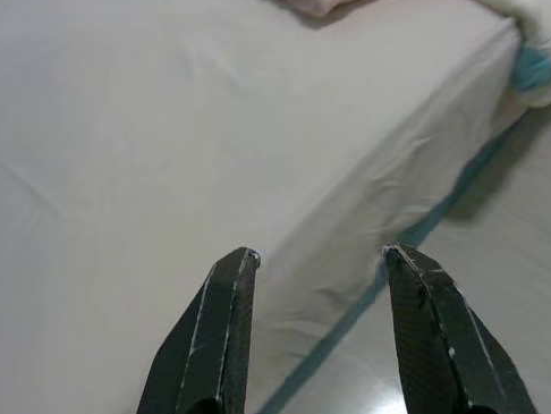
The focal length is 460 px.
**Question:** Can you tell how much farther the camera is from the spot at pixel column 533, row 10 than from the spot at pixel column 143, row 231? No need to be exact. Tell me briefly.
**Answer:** Around 8 inches, I think.

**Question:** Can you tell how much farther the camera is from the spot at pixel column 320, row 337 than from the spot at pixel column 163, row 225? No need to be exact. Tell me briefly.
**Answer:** Around 5 inches, I think.

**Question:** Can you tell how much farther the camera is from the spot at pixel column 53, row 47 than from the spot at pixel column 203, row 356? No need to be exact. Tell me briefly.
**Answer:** Around 29 inches, I think.

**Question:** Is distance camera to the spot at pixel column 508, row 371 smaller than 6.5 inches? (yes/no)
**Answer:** Yes

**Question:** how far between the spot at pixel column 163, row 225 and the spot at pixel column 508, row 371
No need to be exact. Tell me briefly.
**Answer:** My estimate is 19 inches.

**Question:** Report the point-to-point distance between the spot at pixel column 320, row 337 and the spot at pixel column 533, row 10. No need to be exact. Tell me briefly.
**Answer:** Roughly 24 inches in a straight line.

